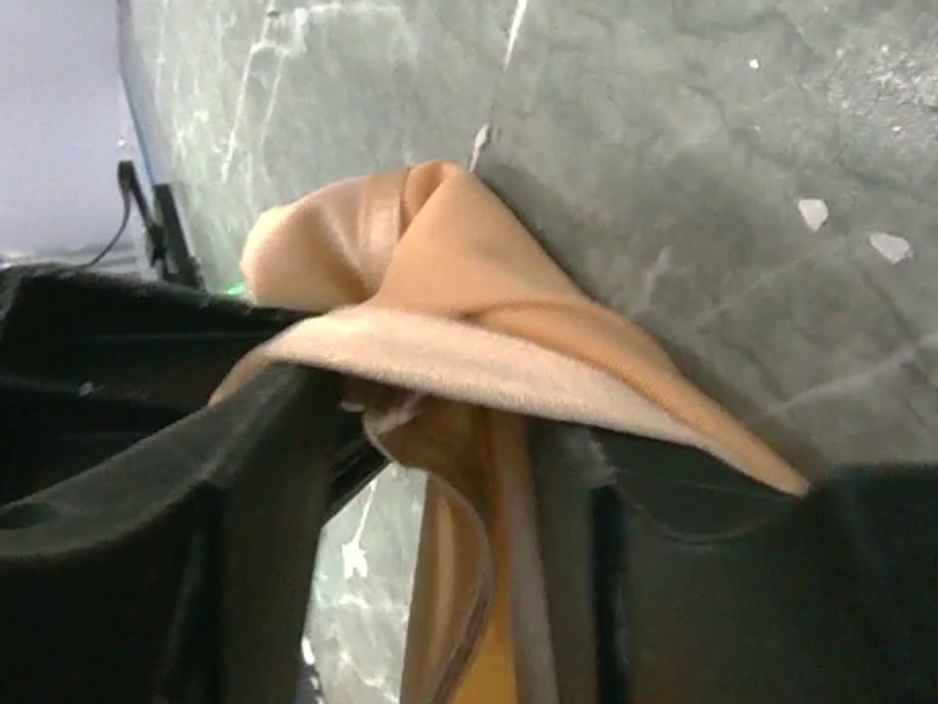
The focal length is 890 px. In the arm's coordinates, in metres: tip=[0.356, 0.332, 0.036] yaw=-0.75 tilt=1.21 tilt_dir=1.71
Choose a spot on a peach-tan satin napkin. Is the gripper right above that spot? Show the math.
Peach-tan satin napkin: pixel (472, 343)
Going straight down, the gripper lands at: (558, 326)
Gap right in the picture ≈ 0.020 m (measured parallel to the ground, though from here the point appears left of the landing spot)
Gap up in the picture ≈ 0.008 m
Picture right, in the arm's axes = (cos(yaw), sin(yaw)) = (cos(-0.75), sin(-0.75)) = (0.732, -0.682)
Picture up, in the arm's axes = (-sin(yaw), cos(yaw)) = (0.682, 0.732)
Move = gap right · picture right + gap up · picture up = 0.020 · (0.732, -0.682) + 0.008 · (0.682, 0.732) = (0.020, -0.008) m
New position = tip + move = (0.356, 0.332) + (0.020, -0.008) = (0.376, 0.324) m
Distance to move = √(0.020² + (-0.008)²) = 0.022 m
Lined up (within 0.02 m)? 0.022 ≥ 0.02, so no
